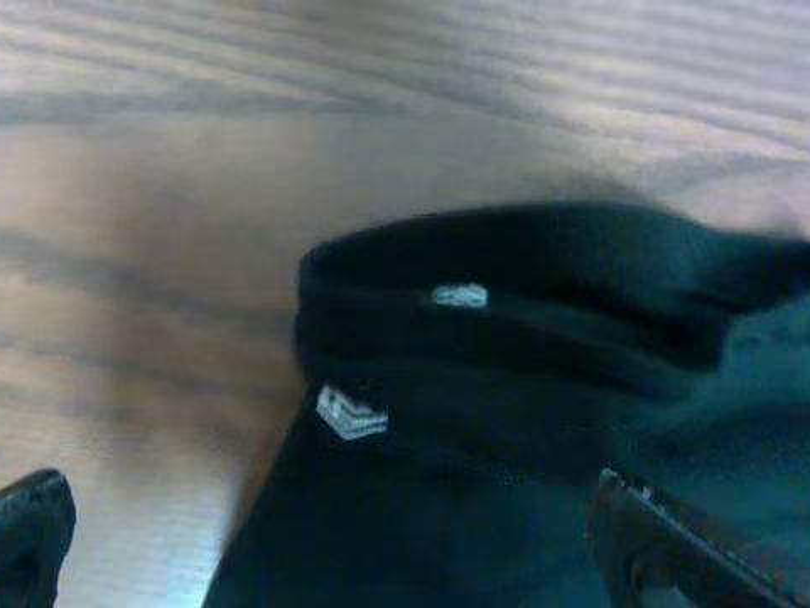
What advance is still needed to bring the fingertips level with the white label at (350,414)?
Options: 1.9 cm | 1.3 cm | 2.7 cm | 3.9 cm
3.9 cm
